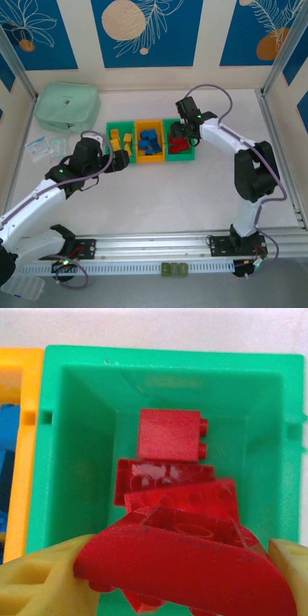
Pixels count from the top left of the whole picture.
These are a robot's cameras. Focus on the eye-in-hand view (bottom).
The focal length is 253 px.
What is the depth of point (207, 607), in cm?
6.2
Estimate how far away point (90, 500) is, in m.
0.154
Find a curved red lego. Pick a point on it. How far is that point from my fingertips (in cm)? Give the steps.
Where the fingertips would meet: pixel (184, 551), depth ≈ 9.4 cm
Curved red lego: pixel (170, 554), depth ≈ 6.3 cm
Forward = object depth − fingertip depth = 6.3 − 9.4 = -3.1 cm
Right of the fingertips ≈ -0.4 cm
Down from the fingertips ≈ -1.0 cm
Straight-line distance = √(forward² + right² + down²) = √((-3.1)² + (-0.4)² + (-1.0)²) = 3.3 cm
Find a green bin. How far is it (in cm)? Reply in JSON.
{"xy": [67, 436], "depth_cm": 12.4}
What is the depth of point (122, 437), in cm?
18.9
